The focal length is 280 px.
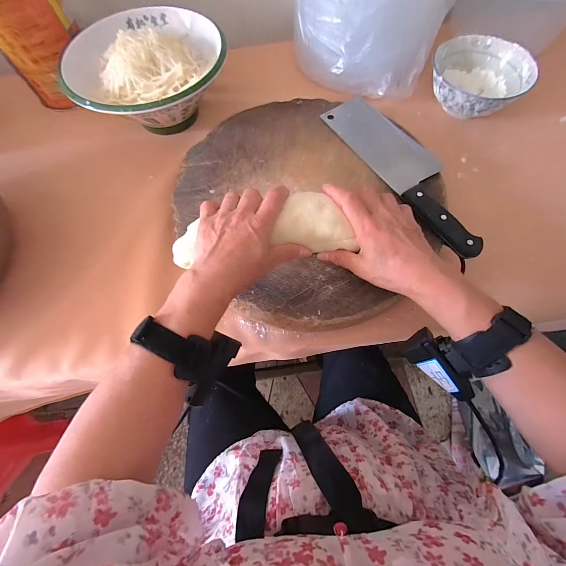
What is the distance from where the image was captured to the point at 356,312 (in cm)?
31.1

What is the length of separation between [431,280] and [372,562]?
217mm

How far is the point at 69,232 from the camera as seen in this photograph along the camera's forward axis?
40.2 cm

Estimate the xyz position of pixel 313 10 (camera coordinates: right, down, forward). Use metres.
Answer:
(0.047, -0.415, 0.426)

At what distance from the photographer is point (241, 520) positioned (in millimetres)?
271

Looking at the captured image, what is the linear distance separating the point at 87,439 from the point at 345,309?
24.8 cm

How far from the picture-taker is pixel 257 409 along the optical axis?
0.543 meters

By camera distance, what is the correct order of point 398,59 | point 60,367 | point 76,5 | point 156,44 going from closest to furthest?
1. point 60,367
2. point 156,44
3. point 398,59
4. point 76,5

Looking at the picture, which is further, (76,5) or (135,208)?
(76,5)

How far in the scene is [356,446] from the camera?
32.1 cm

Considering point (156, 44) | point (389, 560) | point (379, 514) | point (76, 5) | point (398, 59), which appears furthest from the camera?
point (76, 5)

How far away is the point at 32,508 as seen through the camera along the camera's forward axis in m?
0.157

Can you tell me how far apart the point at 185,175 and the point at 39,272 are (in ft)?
0.785

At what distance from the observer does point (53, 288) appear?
38.3cm

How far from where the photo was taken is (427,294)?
10.23 inches

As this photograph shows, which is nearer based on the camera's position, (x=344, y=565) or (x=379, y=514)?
(x=344, y=565)

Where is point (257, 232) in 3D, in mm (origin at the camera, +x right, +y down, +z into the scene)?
(-24, -50, 275)

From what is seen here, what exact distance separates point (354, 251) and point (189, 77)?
345mm

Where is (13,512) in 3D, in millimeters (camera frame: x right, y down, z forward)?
(-148, 126, 156)

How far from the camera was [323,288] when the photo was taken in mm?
322

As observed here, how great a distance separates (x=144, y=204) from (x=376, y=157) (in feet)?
1.122

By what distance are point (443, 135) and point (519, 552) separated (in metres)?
0.509

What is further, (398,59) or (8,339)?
(398,59)
